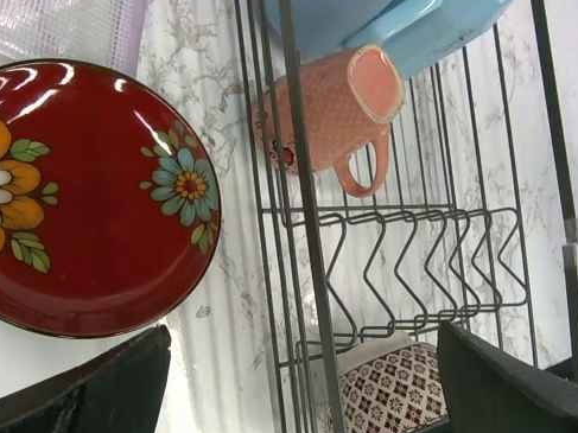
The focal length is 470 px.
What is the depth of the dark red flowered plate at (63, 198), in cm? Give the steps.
True span: about 15.6 cm
Edge pixels: (71, 61), (71, 337)
Span in the image = 337 - 61 = 276 px
Depth = focal length * true span / span in the image = 470 * 15.6 / 276 = 26.6 cm
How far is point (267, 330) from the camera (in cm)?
34.3
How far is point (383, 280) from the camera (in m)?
0.410
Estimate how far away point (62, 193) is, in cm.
26.6
